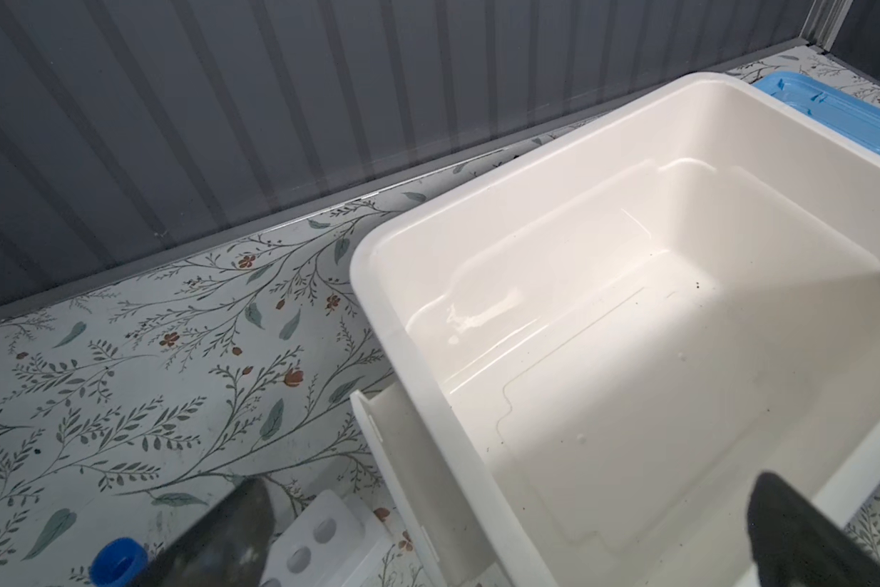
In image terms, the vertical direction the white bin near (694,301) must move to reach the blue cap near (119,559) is down.
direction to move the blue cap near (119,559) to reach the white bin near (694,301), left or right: right
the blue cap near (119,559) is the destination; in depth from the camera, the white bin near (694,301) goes closer
